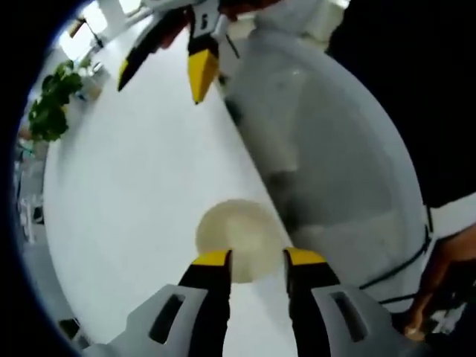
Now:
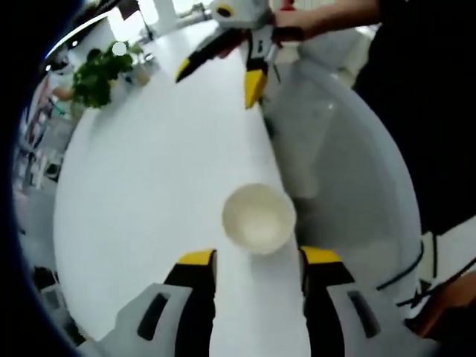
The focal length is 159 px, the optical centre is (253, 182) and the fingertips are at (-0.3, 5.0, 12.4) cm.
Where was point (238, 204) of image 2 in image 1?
[217, 219]
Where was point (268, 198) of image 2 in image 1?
[246, 210]
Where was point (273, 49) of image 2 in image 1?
[221, 21]
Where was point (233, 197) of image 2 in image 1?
[210, 212]
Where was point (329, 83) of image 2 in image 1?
[292, 47]
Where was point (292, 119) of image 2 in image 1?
[257, 94]
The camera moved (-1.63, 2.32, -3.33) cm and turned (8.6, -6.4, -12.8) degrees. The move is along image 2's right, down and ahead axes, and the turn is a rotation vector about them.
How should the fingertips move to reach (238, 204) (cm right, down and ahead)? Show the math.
In image 1: (217, 219)
Lens distortion: small
With the camera's turn undone = (217, 219) rotated by (-8.6, 6.4, 12.8) degrees = (224, 237)
Shift in y = 237 − 204 = 33 px
Pixels from centre = 237 − 182 = 55 px
Depth = (focal length × move down − pixels from centre × move ahead) ÷ shift = (159 × 2.32 − 55 × (-3.33)) ÷ 33 = (368.88 − (-183.15)) ÷ 33 = 552.03 ÷ 33 = 16.7 cm
Right of the camera ≈ -1.7 cm
Down from the camera ≈ 2.4 cm
Offset = (right, down, depth) − fingertips = (-1.7, 2.4, 16.7) − (-0.3, 5.0, 12.4) = (-1.4, -2.6, 4.3) cm
If I closed now, would that point be between the fingertips? no
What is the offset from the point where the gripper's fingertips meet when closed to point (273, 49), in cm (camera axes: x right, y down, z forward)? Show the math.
In image 1: (221, 21)
Lens distortion: too large to triangulate
Depth ≈ 14.2 cm
Right of the camera ≈ 2.4 cm
Down from the camera ≈ -16.3 cm
Offset = (right, down, depth) − fingertips = (2.4, -16.3, 14.2) − (-0.3, 5.0, 12.4) = (2.7, -21.3, 1.8) cm
If I closed now, would that point be between the fingertips? no
